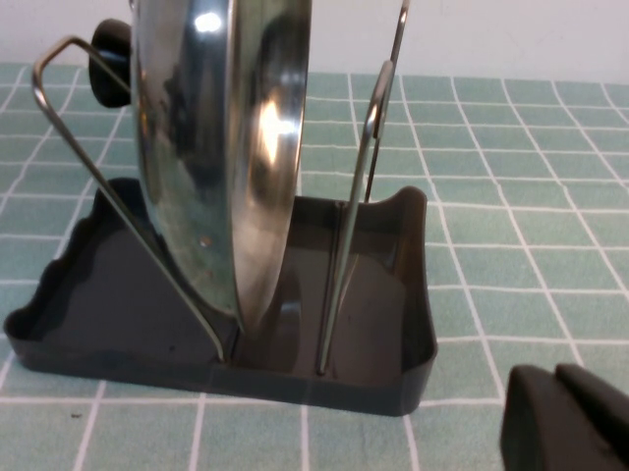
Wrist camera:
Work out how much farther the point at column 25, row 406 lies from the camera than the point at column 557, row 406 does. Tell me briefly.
Roughly 22.7 cm farther from the camera.

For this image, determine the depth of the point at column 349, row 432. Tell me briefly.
Around 32.3 cm.

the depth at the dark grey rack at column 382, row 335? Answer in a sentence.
Its depth is about 37.9 cm.

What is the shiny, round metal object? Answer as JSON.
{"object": "pot lid"}

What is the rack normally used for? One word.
Holding

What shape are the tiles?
The tiles are four-sided, laid out in a regular grid.

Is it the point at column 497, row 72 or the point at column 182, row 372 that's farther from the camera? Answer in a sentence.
That's the point at column 497, row 72.

